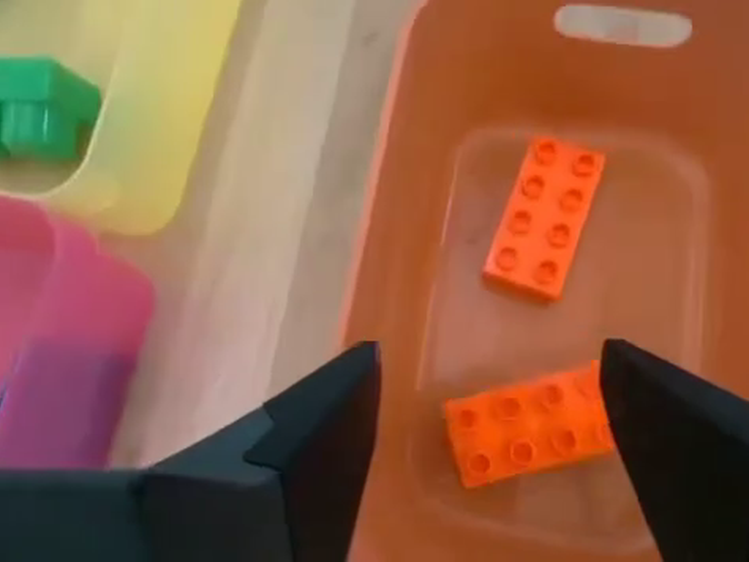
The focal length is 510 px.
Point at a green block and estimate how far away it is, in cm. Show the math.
Pixel: (19, 106)
Edge pixels: (17, 59), (17, 157)
Size in the image = 157 − 59 = 98 px
Actual size ≈ 4.1 cm
Distance from the camera = focal length × actual size / size in the image = 510 × 4.1 / 98 = 21.3 cm
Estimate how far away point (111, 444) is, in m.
0.213
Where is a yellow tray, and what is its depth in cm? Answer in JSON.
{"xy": [143, 41], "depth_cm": 18.7}
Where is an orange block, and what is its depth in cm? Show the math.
Pixel: (531, 253)
Edge pixels: (520, 287), (569, 144)
Size in the image = √((569 − 520)² + (287 − 144)²) = 151 px
Actual size ≈ 6.2 cm
Distance from the camera = focal length × actual size / size in the image = 510 × 6.2 / 151 = 20.9 cm
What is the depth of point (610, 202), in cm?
22.2
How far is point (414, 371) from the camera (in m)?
0.212
